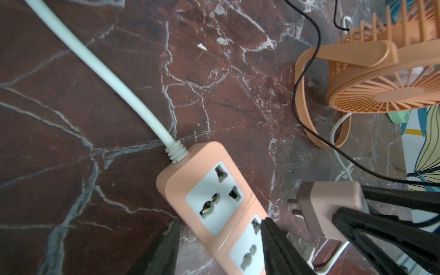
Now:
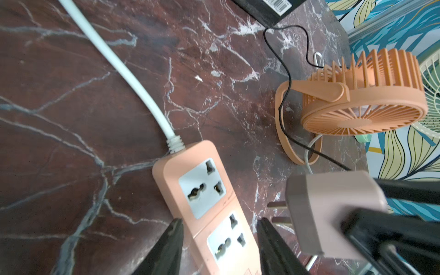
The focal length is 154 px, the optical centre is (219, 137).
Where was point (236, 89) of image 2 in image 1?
[248, 60]
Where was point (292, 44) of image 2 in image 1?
[315, 6]
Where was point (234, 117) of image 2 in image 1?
[246, 93]
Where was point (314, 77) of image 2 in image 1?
[345, 40]
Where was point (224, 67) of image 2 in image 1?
[232, 33]
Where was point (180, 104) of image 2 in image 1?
[180, 78]
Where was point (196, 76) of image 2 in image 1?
[200, 44]
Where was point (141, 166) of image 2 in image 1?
[136, 149]
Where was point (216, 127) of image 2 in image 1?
[224, 105]
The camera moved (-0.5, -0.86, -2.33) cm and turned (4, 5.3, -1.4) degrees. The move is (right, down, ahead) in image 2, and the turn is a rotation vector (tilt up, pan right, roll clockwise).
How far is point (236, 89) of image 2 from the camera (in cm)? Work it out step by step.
Same point in image 1: (248, 60)
Lens distortion: small, but non-square pixels can throw off triangulation
Depth by eye ≈ 20.4 cm
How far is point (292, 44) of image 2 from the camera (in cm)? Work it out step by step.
Same point in image 1: (315, 6)
Lens distortion: small, but non-square pixels can throw off triangulation
Depth by eye ≈ 31.6 cm
